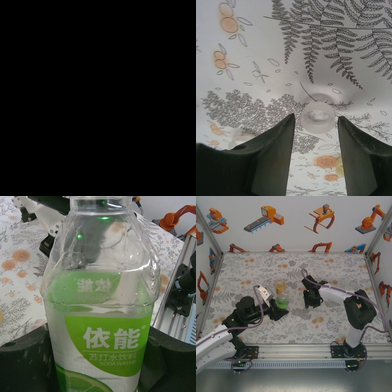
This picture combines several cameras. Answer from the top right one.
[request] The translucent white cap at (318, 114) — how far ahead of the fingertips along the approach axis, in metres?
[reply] 0.010 m.
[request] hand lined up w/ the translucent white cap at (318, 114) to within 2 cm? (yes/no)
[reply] Yes.
